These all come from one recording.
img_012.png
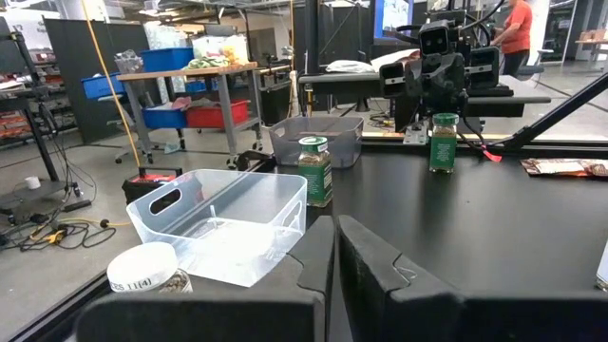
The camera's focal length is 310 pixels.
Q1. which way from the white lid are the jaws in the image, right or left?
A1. right

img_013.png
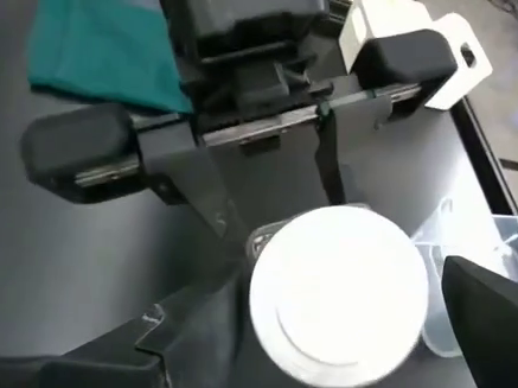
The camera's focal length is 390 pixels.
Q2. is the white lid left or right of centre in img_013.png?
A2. right

